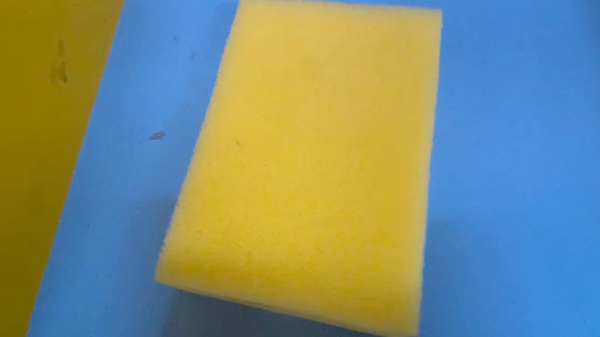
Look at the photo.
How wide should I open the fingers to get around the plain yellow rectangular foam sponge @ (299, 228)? 6.9 cm.
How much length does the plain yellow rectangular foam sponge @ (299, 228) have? 9.7 cm.
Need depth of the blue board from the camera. 10.8 cm.
